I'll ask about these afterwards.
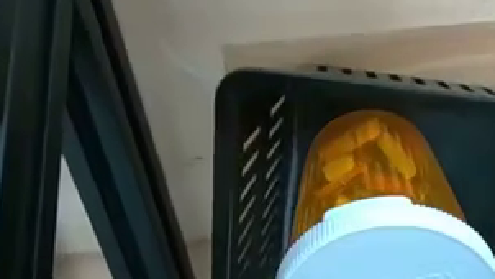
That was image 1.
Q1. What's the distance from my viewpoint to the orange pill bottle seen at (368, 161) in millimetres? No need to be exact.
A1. 121 millimeters.

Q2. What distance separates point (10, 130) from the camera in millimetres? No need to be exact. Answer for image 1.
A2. 119 millimeters.

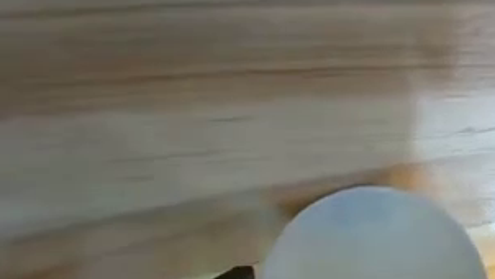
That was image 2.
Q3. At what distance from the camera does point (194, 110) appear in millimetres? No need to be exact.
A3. 82 millimeters.

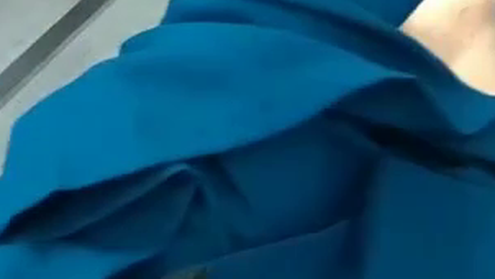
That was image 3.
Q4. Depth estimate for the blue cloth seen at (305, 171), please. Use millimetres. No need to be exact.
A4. 229 millimeters.

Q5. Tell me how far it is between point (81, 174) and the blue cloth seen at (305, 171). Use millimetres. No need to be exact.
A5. 88 millimeters.

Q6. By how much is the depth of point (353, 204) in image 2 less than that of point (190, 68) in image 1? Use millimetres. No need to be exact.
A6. 68 millimeters.

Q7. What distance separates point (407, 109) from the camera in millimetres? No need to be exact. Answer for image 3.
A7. 223 millimeters.

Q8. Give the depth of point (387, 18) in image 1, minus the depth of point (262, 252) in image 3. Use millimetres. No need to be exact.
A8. -67 millimeters.

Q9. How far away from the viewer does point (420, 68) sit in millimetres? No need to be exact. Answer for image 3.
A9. 241 millimeters.

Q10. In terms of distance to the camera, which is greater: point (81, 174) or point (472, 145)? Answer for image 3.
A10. Point (472, 145).

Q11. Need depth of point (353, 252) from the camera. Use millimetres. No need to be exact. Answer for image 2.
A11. 102 millimeters.

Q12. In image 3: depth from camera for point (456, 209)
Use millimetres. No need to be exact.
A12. 232 millimeters.

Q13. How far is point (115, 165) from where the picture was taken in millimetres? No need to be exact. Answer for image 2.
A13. 90 millimeters.

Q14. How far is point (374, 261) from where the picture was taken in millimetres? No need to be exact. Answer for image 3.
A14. 230 millimeters.

